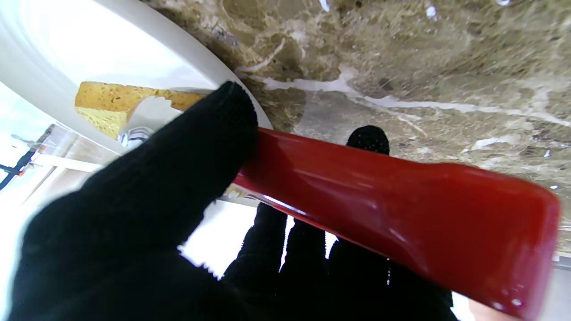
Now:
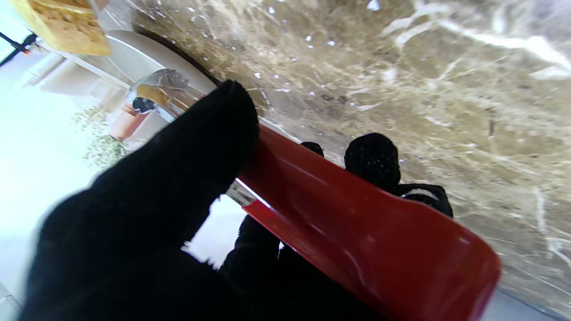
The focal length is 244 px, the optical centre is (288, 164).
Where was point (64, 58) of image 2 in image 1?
[55, 166]
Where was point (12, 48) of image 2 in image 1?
[6, 173]
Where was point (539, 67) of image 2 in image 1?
out of view
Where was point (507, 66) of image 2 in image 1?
out of view
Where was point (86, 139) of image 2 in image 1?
hidden
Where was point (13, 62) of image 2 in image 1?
[8, 185]
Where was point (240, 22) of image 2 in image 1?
out of view
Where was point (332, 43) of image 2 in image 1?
out of view
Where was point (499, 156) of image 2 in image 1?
out of view
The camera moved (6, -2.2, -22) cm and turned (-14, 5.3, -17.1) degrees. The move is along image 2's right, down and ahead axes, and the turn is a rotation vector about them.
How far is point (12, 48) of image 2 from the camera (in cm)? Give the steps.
Match in image 1: (6, 173)
Lens distortion: too large to triangulate
Estimated depth ≈ 90.7 cm
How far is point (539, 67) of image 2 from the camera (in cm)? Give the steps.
Match in image 1: out of view, so can't triangulate
Estimated depth ≈ 10.9 cm
